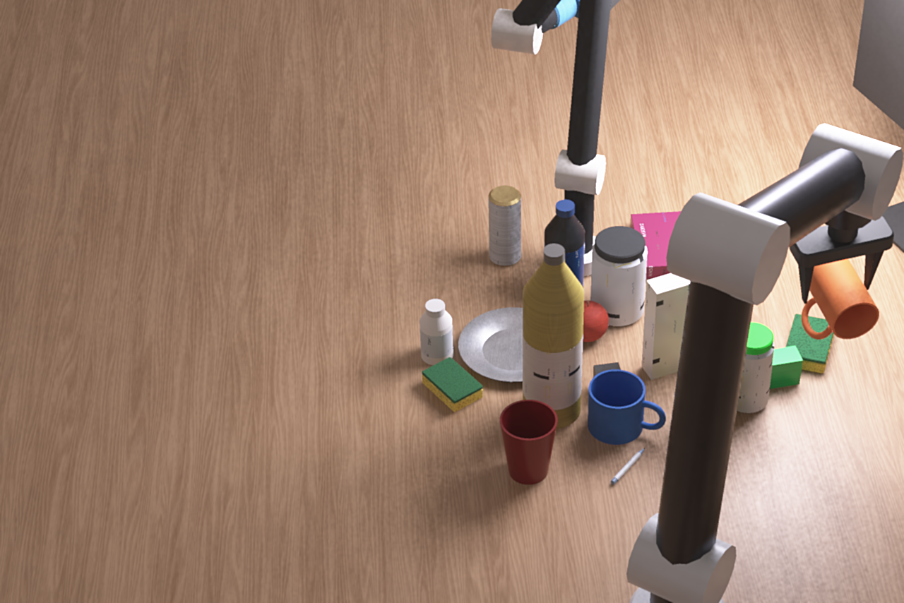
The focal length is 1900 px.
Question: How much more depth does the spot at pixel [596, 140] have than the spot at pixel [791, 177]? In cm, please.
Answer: The spot at pixel [596, 140] sits 64 centimetres further back.

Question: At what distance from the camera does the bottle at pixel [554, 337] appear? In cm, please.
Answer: Roughly 273 centimetres from the viewpoint.

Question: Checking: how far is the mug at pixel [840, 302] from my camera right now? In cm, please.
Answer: 264 centimetres from the camera.

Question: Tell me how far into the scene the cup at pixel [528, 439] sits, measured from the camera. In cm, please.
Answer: Looks like 269 centimetres.

